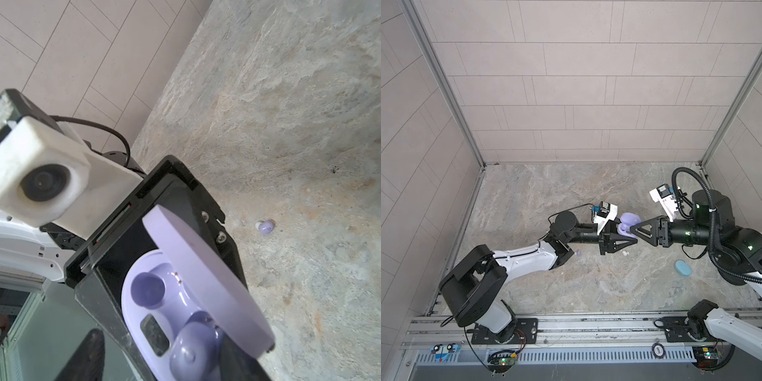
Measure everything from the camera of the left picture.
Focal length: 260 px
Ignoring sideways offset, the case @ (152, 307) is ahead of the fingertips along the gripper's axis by 20 mm.
